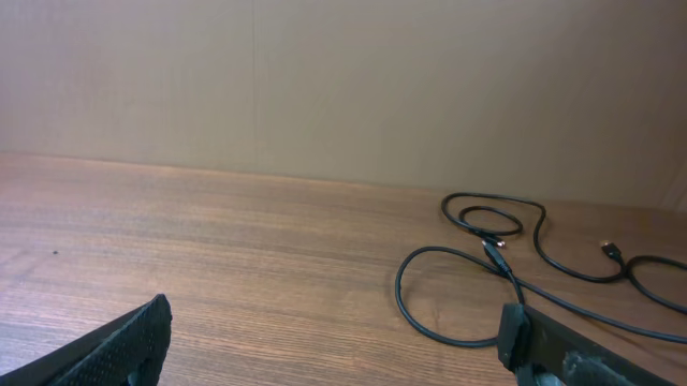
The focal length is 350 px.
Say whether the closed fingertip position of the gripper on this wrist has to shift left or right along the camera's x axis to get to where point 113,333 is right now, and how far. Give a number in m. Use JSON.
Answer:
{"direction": "left", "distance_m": 0.047}

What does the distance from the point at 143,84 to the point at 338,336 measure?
55.1 centimetres

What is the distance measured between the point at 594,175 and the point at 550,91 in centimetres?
16.9

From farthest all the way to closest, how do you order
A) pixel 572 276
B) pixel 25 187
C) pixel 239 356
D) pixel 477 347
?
1. pixel 25 187
2. pixel 572 276
3. pixel 477 347
4. pixel 239 356

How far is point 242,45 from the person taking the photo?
559mm

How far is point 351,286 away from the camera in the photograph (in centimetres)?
38.2

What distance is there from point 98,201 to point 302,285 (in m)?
0.371

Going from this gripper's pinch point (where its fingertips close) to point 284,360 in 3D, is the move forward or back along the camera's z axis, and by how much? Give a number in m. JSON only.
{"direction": "forward", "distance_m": 0.199}

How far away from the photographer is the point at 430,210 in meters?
0.550

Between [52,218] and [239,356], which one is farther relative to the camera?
[52,218]

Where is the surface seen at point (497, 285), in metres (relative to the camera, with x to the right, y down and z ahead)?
(0.180, 0.107, 0.395)

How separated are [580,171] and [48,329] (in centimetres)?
73.5

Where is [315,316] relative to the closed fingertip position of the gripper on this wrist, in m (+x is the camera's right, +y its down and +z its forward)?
(-0.024, 0.088, 0.246)

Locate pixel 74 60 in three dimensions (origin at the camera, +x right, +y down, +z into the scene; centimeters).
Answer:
(-46.4, -23.0, 60.2)

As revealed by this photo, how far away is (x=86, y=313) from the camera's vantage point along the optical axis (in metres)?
0.329

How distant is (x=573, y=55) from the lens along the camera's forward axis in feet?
1.672

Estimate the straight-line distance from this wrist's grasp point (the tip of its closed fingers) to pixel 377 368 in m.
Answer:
0.230

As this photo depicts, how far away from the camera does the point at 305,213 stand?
0.524 meters

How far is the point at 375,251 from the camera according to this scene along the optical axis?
1.462 feet

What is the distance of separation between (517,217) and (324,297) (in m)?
0.352

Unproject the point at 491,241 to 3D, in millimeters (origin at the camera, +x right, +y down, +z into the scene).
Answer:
(206, 68, 474)

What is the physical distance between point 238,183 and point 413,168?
308mm

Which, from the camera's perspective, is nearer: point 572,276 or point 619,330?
point 619,330

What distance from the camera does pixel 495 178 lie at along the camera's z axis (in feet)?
1.980

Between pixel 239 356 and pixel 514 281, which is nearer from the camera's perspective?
pixel 239 356

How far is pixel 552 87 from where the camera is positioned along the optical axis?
0.531m

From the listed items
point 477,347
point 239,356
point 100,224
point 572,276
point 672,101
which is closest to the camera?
point 239,356
